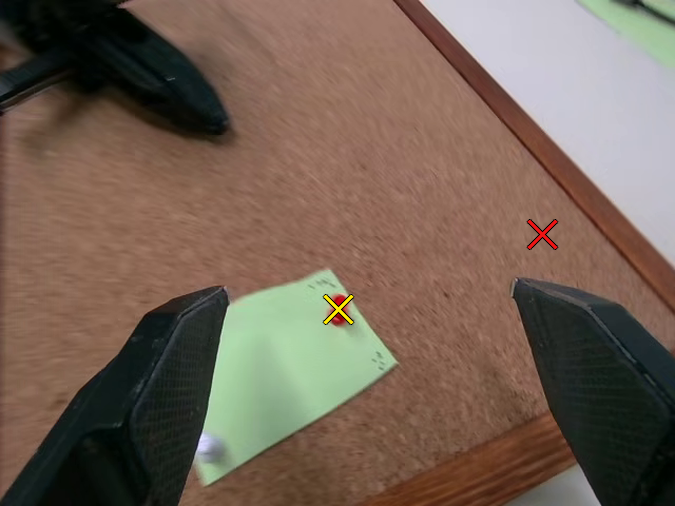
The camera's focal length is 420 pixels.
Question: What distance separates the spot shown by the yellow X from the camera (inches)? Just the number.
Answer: 6.4

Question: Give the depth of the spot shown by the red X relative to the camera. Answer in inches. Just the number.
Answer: 7.9

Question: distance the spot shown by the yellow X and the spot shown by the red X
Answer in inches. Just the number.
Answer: 4.4

